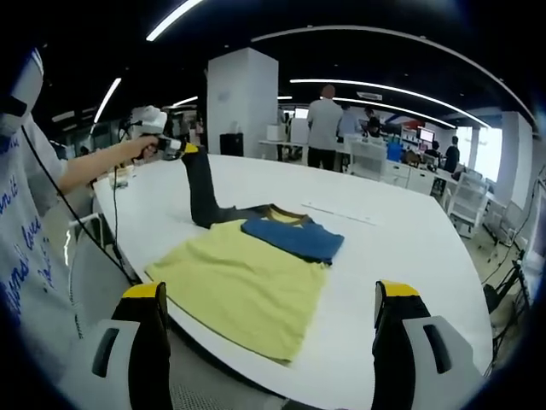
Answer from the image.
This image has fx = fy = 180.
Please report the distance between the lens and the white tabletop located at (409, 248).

About 41.8 centimetres

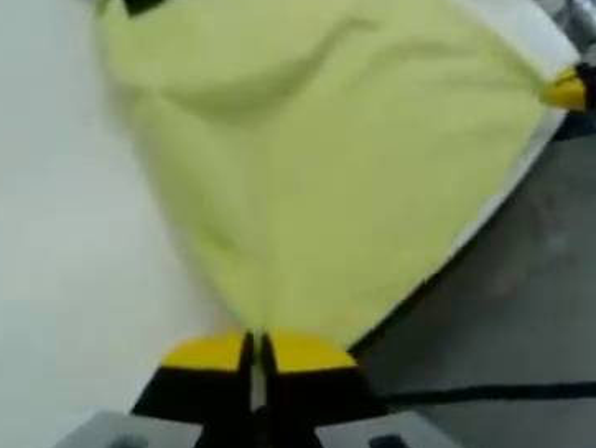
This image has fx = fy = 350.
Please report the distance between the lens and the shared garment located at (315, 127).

About 18.4 centimetres

